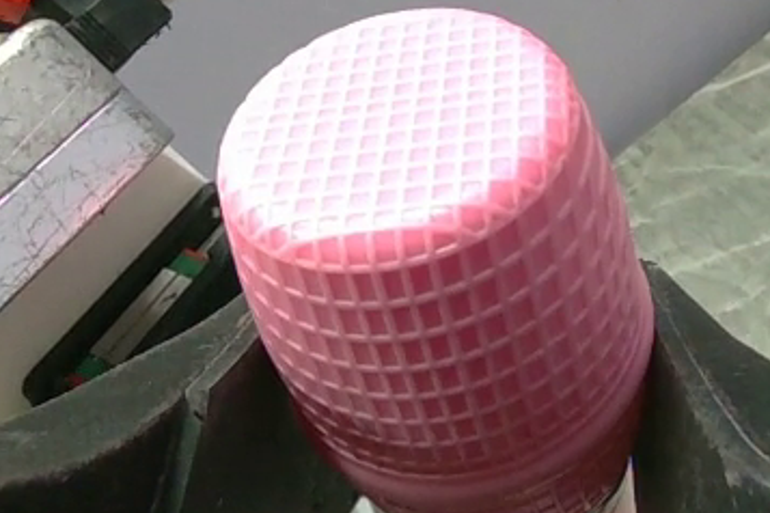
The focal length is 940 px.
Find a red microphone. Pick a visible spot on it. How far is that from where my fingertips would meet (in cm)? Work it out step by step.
Where the fingertips would meet: at (477, 275), depth: about 14.9 cm
Red microphone: at (417, 182), depth: about 8.5 cm
Forward = object depth - fingertip depth = 8.5 - 14.9 = -6.4 cm
Right of the fingertips: about -0.3 cm
Down from the fingertips: about -1.6 cm
Distance = sqrt(forward^2 + right^2 + down^2) = sqrt((-6.4)^2 + (-0.3)^2 + (-1.6)^2) = 6.6 cm
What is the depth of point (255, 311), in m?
0.096
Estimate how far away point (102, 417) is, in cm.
8.3
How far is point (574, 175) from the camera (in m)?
0.090
